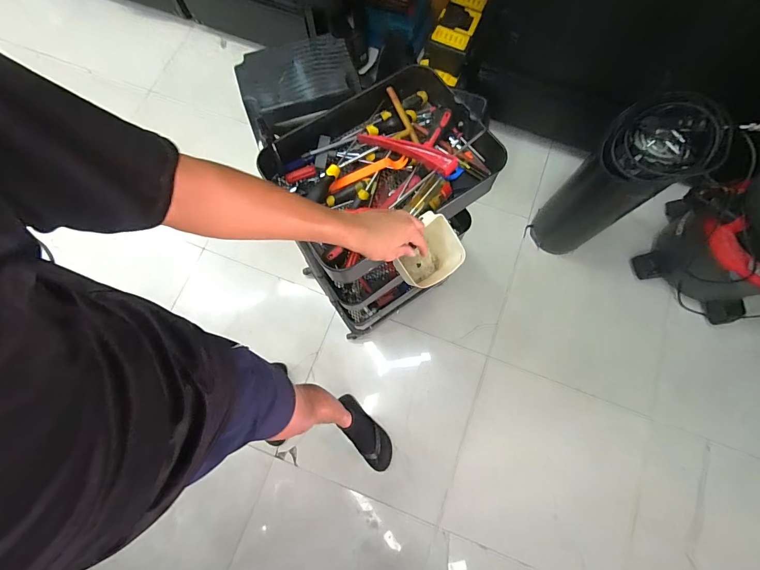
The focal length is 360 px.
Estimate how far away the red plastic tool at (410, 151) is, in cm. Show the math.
Opposite edges: (360, 133), (455, 170)
Real span across the line of sight ≈ 20.1 cm
Apparent span = √((455 − 360)² + (170 − 133)²) = 102 px
Distance from the camera = focal length × real span / apparent span = 360 × 20.1 / 102 = 70.9 cm
